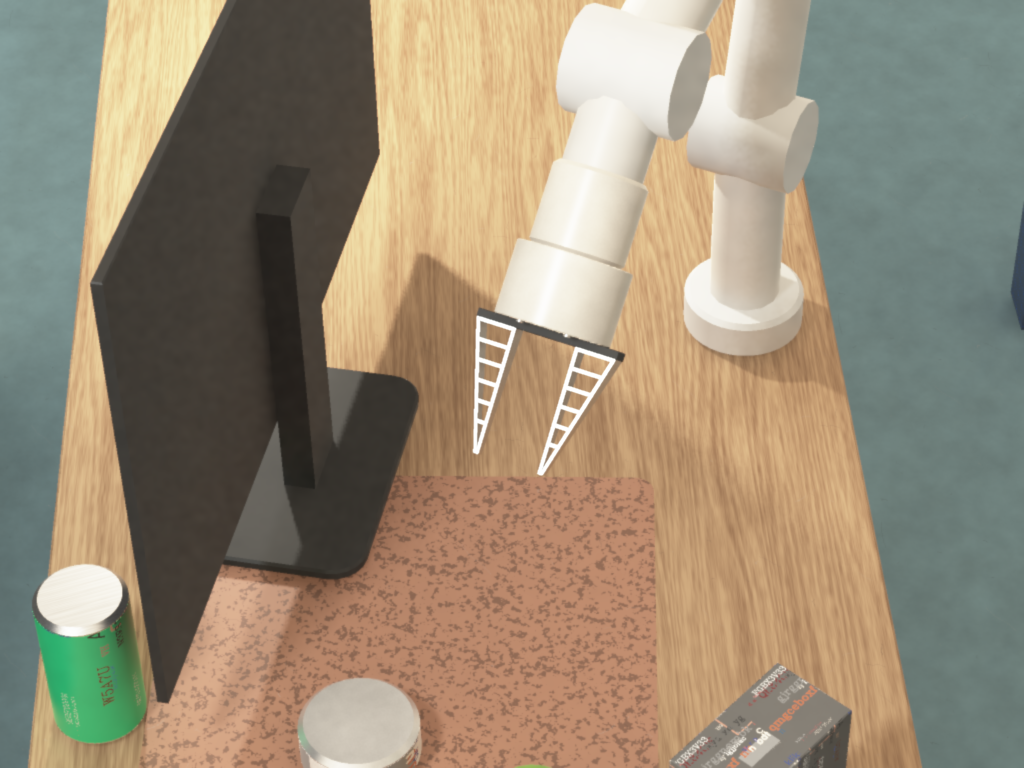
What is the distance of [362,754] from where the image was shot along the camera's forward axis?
1.859 m

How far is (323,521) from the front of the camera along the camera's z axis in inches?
80.95

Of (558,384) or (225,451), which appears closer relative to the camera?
(225,451)

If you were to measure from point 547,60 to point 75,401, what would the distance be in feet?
1.933

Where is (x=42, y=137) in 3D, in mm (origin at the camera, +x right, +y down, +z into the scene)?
(-672, -353, 3887)

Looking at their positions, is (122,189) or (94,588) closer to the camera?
(94,588)

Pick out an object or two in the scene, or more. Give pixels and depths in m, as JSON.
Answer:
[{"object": "monitor", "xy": [247, 321], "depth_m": 1.922}]

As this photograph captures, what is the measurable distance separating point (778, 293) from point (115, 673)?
65.1 centimetres

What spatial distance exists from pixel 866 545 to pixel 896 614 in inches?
46.26

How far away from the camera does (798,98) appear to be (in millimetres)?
2080

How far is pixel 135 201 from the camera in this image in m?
1.641

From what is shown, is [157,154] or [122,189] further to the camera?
[122,189]

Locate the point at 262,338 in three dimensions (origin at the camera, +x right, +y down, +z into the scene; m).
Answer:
(-0.181, -0.033, 1.970)

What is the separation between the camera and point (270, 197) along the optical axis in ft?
6.277

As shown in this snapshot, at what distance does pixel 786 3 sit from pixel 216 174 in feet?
1.571

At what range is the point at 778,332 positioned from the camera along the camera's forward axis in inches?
86.08

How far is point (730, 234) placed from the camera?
7.019ft

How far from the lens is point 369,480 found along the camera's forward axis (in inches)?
82.18
